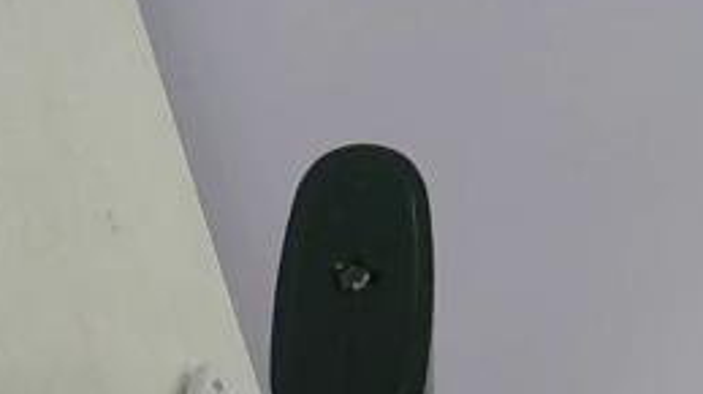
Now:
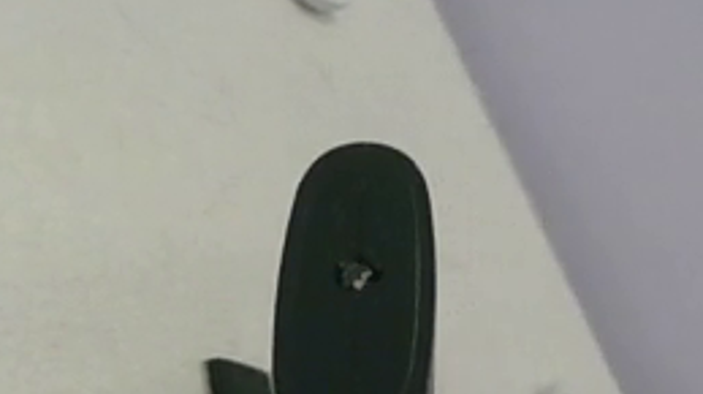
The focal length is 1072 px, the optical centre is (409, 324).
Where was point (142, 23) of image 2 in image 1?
out of view
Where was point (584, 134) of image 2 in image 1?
[257, 118]
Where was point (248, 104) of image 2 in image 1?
out of view
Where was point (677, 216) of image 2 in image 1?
hidden
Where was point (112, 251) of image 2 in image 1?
out of view
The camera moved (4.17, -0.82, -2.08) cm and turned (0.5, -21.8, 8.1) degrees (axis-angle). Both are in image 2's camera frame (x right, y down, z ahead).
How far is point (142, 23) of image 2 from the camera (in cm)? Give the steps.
Same point in image 1: out of view, so can't triangulate
Depth ≈ 53.7 cm
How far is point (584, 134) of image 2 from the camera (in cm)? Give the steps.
Same point in image 1: (257, 118)
Lens distortion: small
With the camera's turn undone = (257, 118) rotated by (-0.5, 21.8, -8.1) degrees = (642, 119)
Shift in x = 642 − 584 = 58 px
Pixels from centre = 642 − 409 = 233 px
Depth = (focal length × move right − pixels from centre × move ahead) ÷ shift = (1072 × 4.17 − 233 × (-2.08)) ÷ 58 = (4470.24 − (-484.64)) ÷ 58 = 4954.88 ÷ 58 = 85.4 cm
